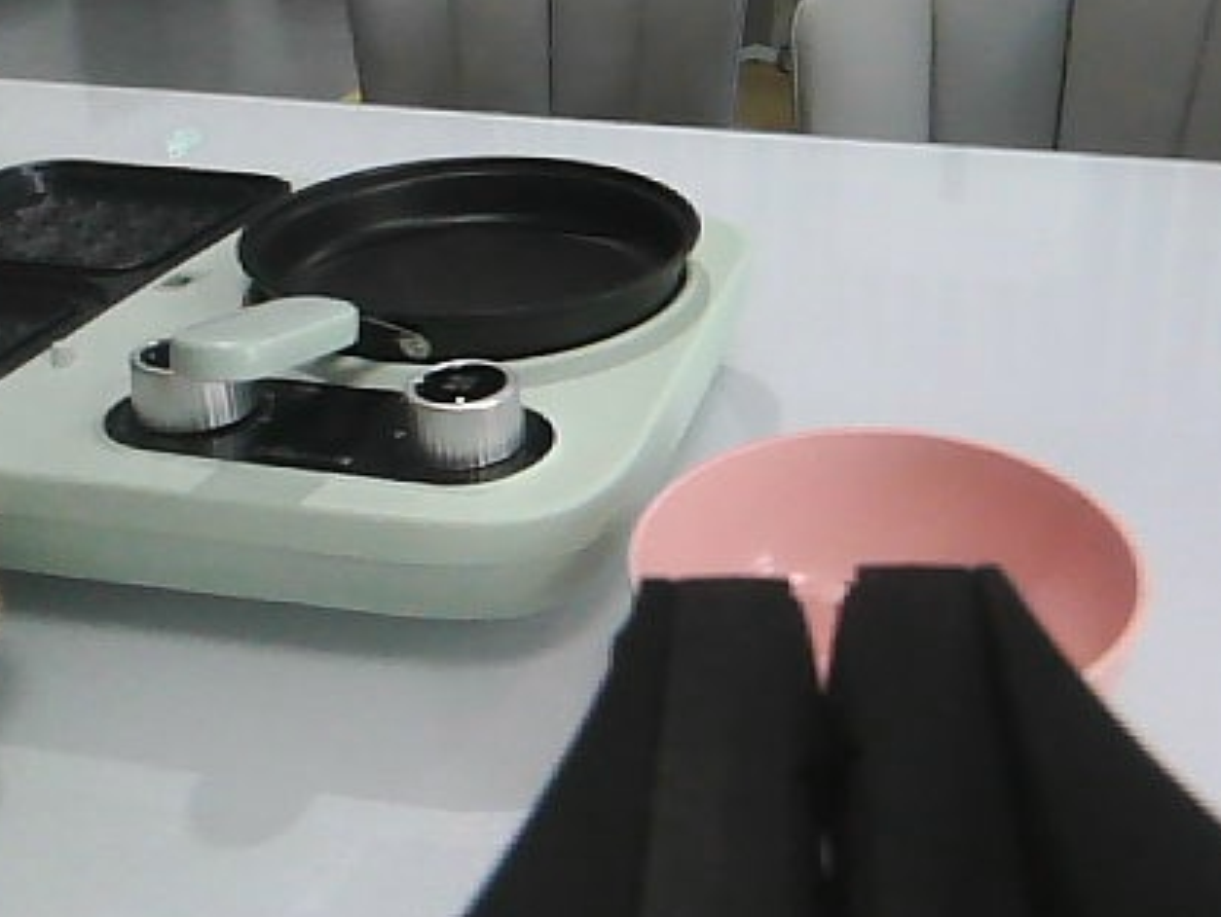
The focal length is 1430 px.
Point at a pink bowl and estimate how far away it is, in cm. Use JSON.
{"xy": [807, 509], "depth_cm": 42.3}
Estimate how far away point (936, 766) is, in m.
0.091
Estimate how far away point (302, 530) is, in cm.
38.9
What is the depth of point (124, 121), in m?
0.918
